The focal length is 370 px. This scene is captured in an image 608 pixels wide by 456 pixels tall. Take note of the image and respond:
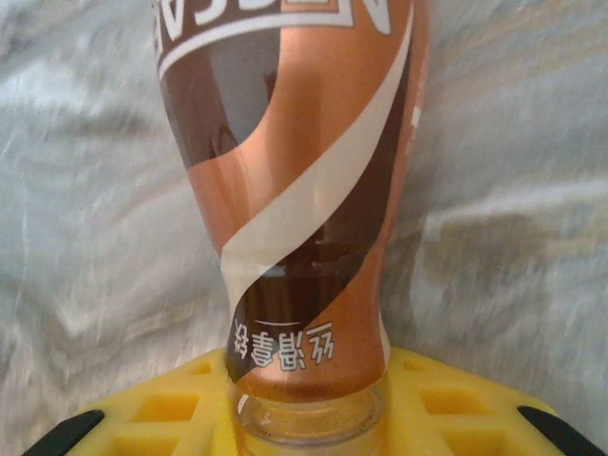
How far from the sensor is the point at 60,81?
0.533ft

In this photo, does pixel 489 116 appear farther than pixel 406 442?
Yes

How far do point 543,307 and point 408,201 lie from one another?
40mm

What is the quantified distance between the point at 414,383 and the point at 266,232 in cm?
4.1

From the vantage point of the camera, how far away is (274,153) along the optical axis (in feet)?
0.203

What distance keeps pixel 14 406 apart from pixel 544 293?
0.664ft

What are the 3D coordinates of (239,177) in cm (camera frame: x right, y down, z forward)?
(-1.1, -0.9, 6.4)

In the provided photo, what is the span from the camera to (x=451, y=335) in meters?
0.092

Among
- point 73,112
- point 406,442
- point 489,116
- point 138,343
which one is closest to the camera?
point 406,442

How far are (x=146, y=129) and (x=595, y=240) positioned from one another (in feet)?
0.467

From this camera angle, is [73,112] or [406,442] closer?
[406,442]

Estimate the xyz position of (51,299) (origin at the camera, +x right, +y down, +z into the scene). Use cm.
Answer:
(-10.5, 3.0, 15.3)

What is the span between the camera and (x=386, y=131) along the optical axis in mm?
65

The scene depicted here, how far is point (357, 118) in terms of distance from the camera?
0.062m

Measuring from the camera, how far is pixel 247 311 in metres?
0.070

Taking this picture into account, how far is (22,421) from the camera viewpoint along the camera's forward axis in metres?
0.154

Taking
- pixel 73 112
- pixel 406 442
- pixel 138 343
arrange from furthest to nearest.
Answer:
pixel 73 112, pixel 138 343, pixel 406 442

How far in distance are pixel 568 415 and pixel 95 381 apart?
0.493 ft

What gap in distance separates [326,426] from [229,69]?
6.4 centimetres

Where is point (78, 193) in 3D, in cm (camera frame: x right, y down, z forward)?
(-9.3, -1.4, 15.1)

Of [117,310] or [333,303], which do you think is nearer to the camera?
[333,303]

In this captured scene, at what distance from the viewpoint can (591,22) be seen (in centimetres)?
8.6

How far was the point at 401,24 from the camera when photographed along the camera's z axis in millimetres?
64
